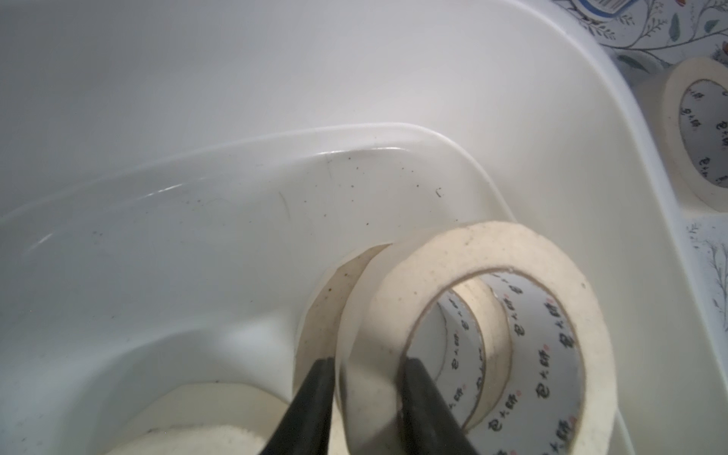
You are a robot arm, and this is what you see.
1. Need depth of the roll near (554, 399) from the camera.
3.9 inches
2. Test item: indicate whether the roll near (554, 399) is located left or right of the gripper.
right
